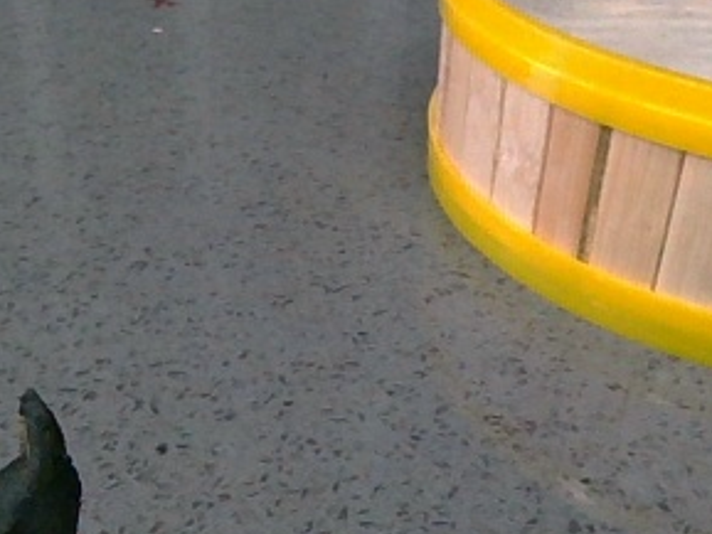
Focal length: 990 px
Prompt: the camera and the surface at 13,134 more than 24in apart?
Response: no

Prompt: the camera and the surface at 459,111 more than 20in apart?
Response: no

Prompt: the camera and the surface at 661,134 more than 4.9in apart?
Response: yes

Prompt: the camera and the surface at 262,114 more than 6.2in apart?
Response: yes

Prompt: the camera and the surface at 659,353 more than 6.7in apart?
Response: yes

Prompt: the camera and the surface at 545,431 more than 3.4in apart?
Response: yes

